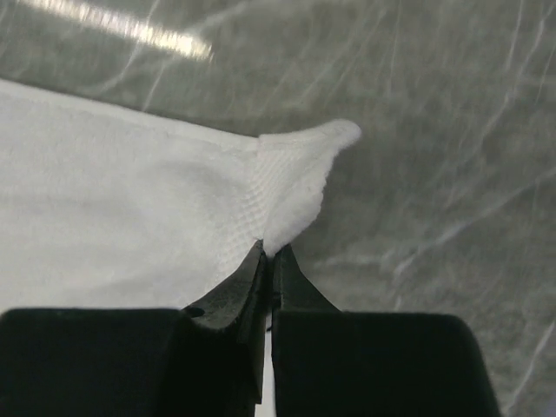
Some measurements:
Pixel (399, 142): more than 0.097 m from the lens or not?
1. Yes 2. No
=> 1
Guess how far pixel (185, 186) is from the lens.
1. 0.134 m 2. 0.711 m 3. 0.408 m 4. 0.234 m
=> 4
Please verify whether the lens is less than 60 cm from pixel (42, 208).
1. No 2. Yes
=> 2
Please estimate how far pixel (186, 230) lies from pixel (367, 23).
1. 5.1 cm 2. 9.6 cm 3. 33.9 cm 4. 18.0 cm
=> 4
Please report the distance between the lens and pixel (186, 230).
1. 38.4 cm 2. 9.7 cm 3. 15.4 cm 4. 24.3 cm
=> 4
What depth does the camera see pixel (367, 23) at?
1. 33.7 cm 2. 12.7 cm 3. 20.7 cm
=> 3
